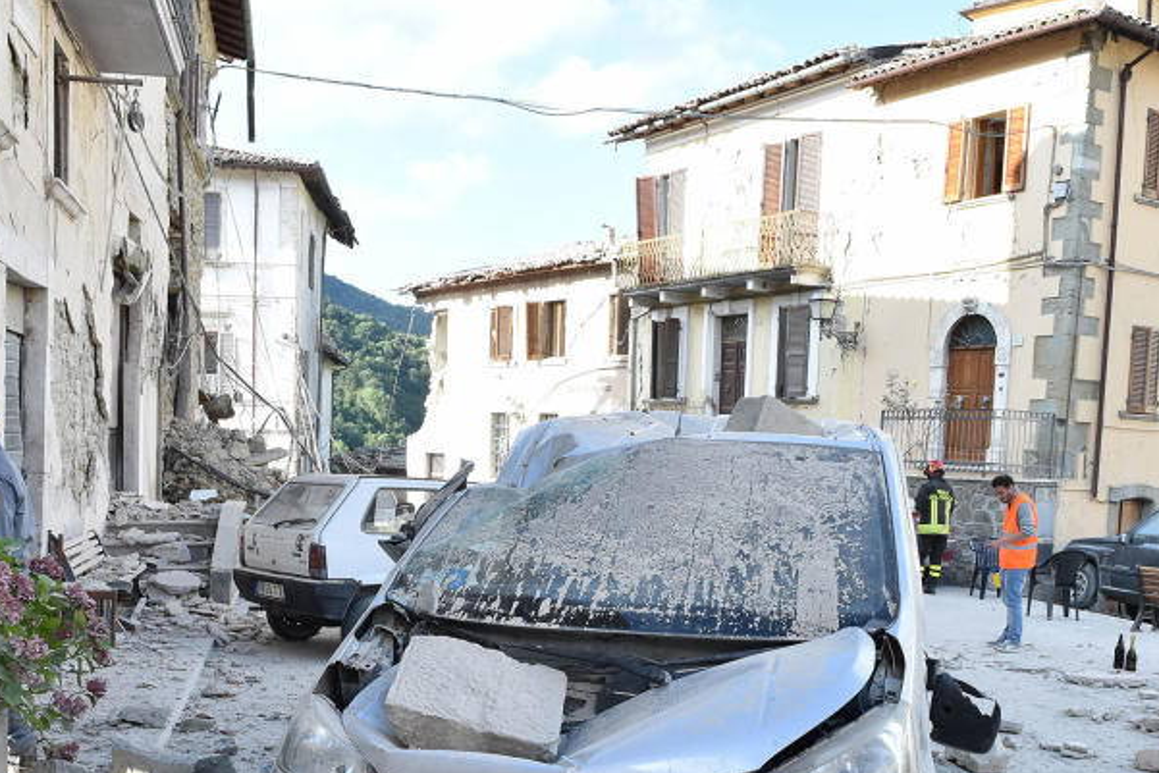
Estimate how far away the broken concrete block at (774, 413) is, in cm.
503.5
